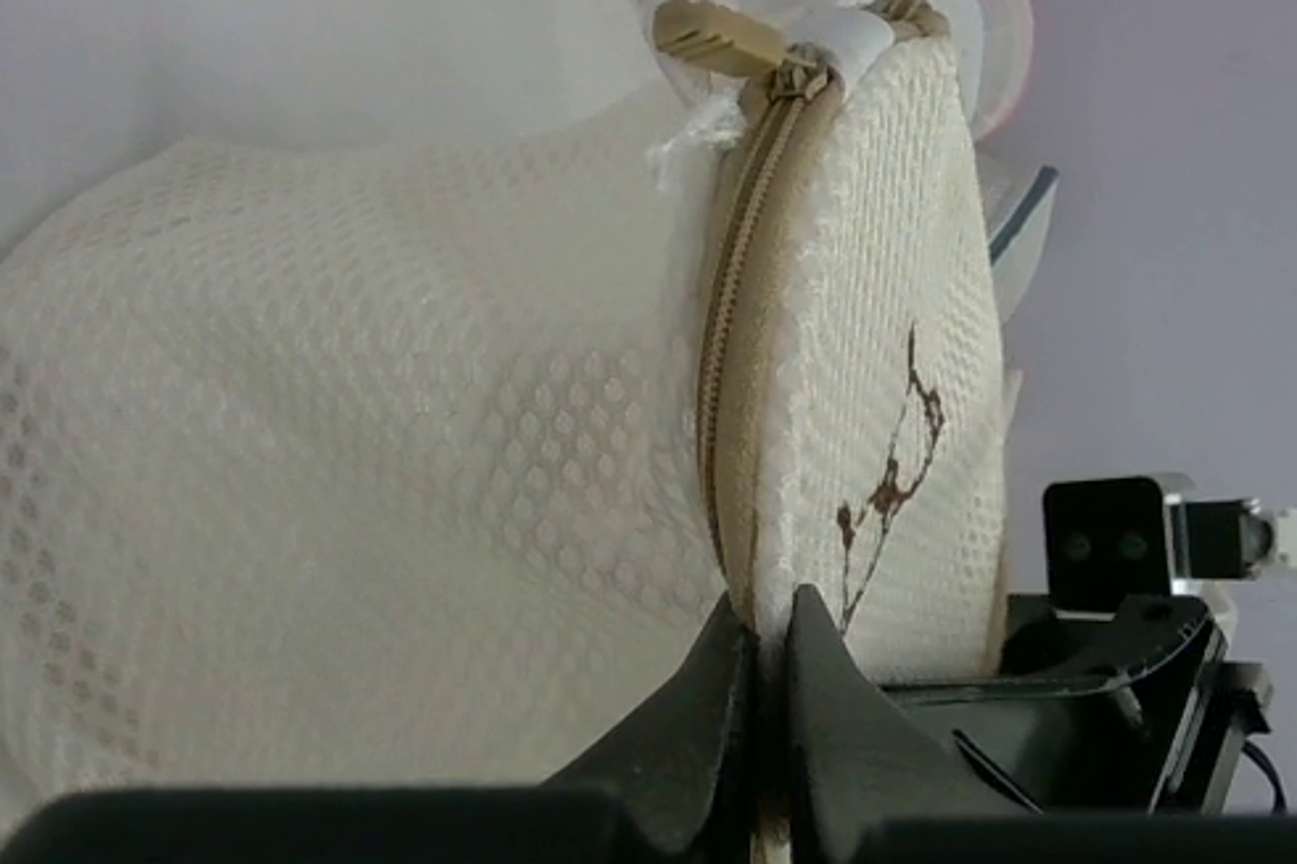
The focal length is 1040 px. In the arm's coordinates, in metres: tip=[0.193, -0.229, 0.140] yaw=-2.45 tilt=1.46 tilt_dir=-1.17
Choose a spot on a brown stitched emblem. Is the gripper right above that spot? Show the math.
Brown stitched emblem: at (894, 495)
Going straight down, the gripper lands at: (527, 633)
Gap right in the image ≈ 0.014 m
Gap up in the image ≈ 0.021 m
Image right, in the arm's axes = (cos(yaw), sin(yaw)) = (cos(-2.45), sin(-2.45)) = (-0.770, -0.638)
Image up, in the arm's axes = (-sin(yaw), cos(yaw)) = (0.638, -0.770)
Move = gap right · image right + gap up · image up = 0.014 · (-0.770, -0.638) + 0.021 · (0.638, -0.770) = (0.003, -0.025) m
Goal = tip + move = (0.193, -0.229) + (0.003, -0.025) = (0.196, -0.254) m
Distance to move = √(0.003² + (-0.025)²) = 0.025 m
Lined up (within 0.02 m)? 0.025 ≥ 0.02, so no
